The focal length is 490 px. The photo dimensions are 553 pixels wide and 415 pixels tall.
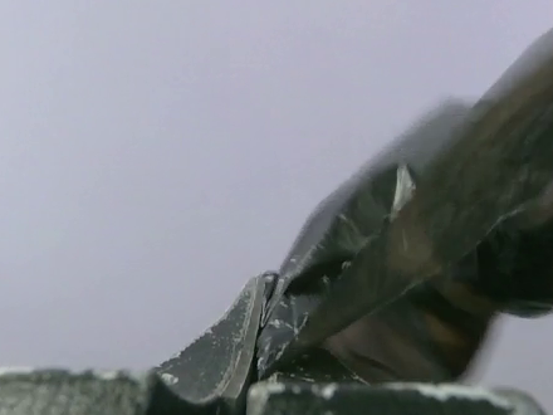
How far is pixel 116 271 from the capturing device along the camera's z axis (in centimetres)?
60.6

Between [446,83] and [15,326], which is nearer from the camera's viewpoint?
[15,326]

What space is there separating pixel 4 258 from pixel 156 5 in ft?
1.117

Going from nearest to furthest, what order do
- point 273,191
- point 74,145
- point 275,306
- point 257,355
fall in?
1. point 257,355
2. point 275,306
3. point 74,145
4. point 273,191

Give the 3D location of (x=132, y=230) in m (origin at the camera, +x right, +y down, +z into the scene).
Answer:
(-0.175, 0.029, 0.602)

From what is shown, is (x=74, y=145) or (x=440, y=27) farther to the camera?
(x=440, y=27)

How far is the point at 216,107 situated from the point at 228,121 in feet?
0.069

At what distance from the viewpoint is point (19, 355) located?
1.945 feet

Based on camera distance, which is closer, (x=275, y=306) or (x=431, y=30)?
(x=275, y=306)

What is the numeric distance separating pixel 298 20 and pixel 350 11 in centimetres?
6.8

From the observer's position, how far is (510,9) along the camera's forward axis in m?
0.664

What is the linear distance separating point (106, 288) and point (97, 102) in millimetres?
224

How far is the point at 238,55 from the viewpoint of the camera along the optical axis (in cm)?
60.2

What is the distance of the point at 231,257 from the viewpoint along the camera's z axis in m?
0.631

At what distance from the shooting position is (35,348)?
1.956ft

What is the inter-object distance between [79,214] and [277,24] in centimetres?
32.8

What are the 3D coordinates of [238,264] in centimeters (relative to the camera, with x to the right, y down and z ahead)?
(-4.9, 7.4, 63.3)

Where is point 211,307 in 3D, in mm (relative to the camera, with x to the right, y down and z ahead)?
(-84, 130, 634)

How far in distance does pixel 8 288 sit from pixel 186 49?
35.5 centimetres

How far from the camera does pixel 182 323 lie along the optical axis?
24.73 inches

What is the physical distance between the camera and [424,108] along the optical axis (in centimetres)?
65.3

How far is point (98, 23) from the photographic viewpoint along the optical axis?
1.836ft

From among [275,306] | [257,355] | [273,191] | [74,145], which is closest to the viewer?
[257,355]
